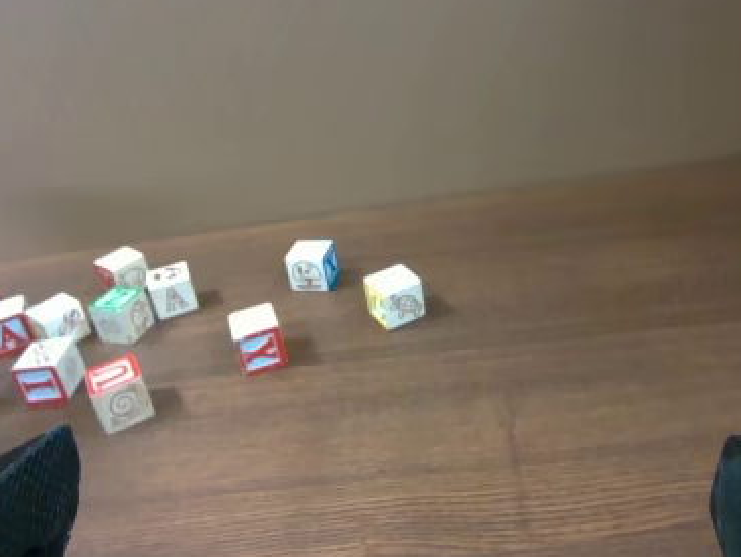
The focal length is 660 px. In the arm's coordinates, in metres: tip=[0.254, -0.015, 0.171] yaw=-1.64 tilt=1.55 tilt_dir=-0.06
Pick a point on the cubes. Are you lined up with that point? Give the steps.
Cubes: pixel (120, 395)
Where the gripper would land if it went straight down: below the picture
Gap right in the picture ≈ -0.189 m
Gap up in the picture ≈ 0.236 m
Picture right, in the arm's axes = (cos(yaw), sin(yaw)) = (cos(-1.64), sin(-1.64)) = (-0.069, -0.998)
Picture up, in the arm's axes = (-sin(yaw), cos(yaw)) = (0.998, -0.069)
Move = gap right × picture right + gap up × picture up = -0.189 × (-0.069, -0.998) + 0.236 × (0.998, -0.069) = (0.249, 0.172) m
New position = tip + move = (0.254, -0.015) + (0.249, 0.172) = (0.503, 0.157) m
Length of the move = √(0.249² + 0.172²) = 0.303 m
Lined up (within 0.02 m)? 0.303 ≥ 0.02, so no
